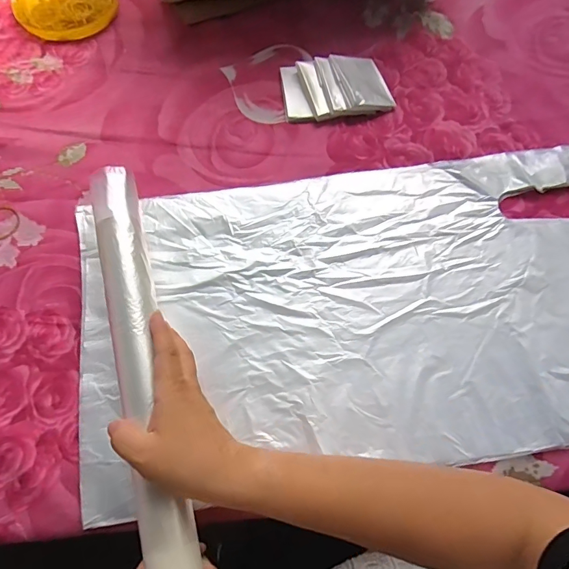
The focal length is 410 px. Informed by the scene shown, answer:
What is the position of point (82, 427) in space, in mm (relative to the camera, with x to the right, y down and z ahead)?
(-184, 130, 370)

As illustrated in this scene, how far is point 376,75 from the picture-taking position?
506mm

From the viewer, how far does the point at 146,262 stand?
1.212 ft

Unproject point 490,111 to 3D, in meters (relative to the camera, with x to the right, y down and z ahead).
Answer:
(0.254, -0.214, 0.504)

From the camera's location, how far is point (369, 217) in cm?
44.8

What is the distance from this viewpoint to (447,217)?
45.1 centimetres

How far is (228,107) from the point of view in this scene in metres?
0.51

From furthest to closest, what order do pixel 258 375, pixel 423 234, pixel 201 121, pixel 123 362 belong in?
pixel 201 121, pixel 423 234, pixel 258 375, pixel 123 362

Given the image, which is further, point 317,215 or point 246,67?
point 246,67

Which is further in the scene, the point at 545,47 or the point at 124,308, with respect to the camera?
the point at 545,47

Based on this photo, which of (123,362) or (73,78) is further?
(73,78)

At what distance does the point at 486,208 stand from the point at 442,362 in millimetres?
182

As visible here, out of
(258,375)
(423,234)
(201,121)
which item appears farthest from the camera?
(201,121)

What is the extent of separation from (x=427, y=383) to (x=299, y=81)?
1.265ft

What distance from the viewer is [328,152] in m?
0.48

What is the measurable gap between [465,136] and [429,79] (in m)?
0.10

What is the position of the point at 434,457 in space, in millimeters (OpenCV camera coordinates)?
(135, 156, 367)

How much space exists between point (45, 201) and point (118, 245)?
15.8 centimetres

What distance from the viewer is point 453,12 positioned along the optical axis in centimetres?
56.0

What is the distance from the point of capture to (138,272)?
1.179 feet

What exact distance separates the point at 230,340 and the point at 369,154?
270mm

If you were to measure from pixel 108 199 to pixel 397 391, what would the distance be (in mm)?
324

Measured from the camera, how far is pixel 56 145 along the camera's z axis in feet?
1.56
